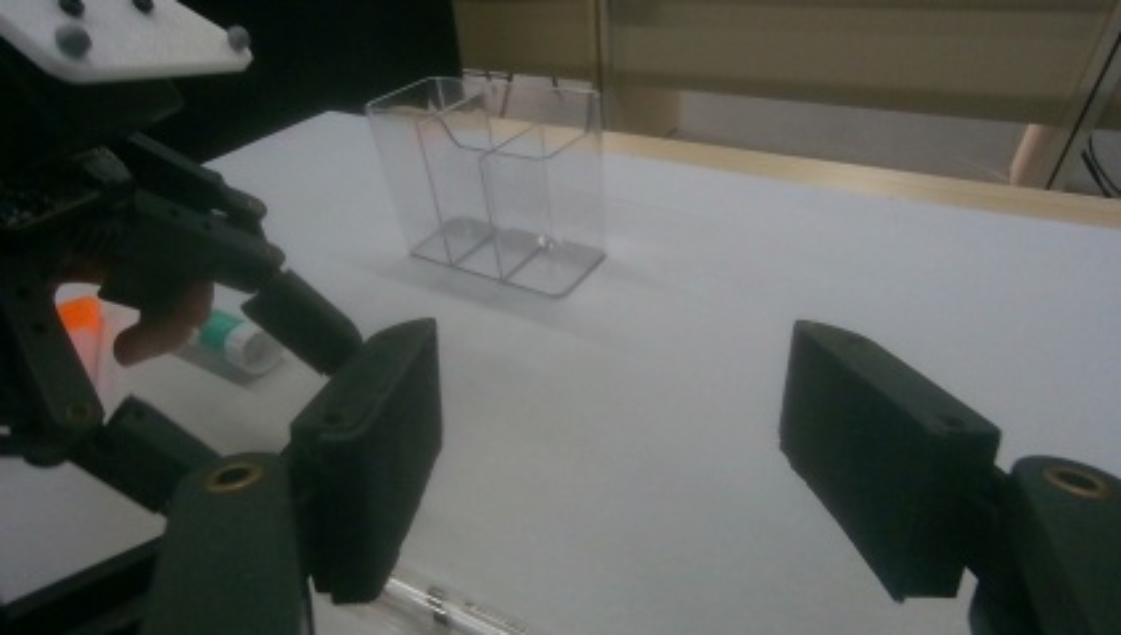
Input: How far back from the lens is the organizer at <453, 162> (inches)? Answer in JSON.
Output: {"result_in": 12.4}
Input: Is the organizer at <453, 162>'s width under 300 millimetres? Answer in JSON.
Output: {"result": true}
